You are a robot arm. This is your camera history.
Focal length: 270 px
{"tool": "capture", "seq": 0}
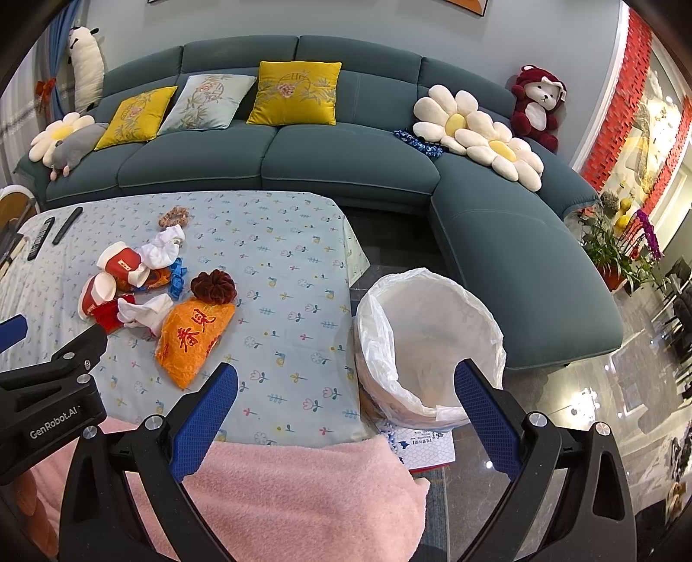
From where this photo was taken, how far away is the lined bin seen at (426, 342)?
54.9 centimeters

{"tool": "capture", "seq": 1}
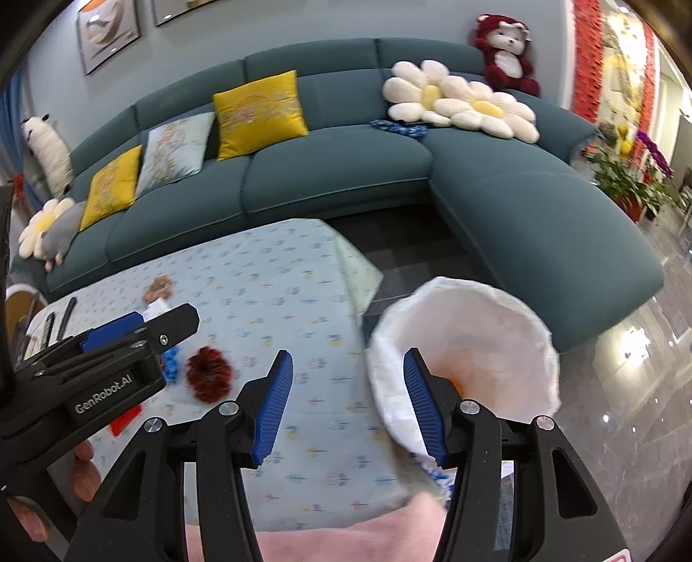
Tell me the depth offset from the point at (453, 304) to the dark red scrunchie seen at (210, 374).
-6.8 centimeters

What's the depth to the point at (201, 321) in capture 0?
33.1 centimeters

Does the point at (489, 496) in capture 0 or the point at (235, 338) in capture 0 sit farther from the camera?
The point at (489, 496) in capture 0

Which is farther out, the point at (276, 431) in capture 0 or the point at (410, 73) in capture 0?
The point at (410, 73) in capture 0

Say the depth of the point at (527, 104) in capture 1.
94.0 centimeters

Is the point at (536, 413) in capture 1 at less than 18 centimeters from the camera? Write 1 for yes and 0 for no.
0

